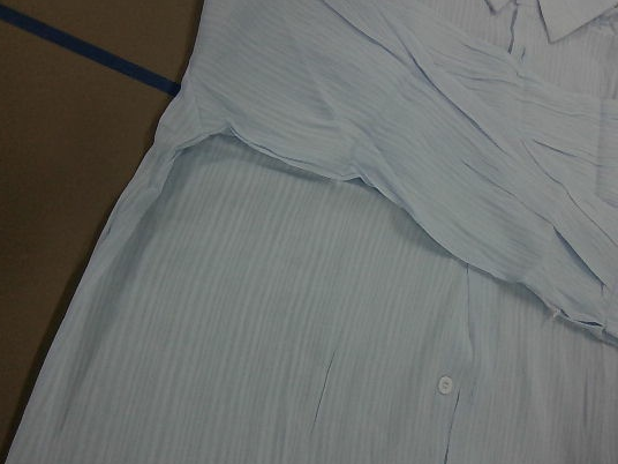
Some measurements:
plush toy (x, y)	No plush toy in view.
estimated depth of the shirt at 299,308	35.6 centimetres.
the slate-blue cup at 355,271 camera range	Can't see any slate-blue cup.
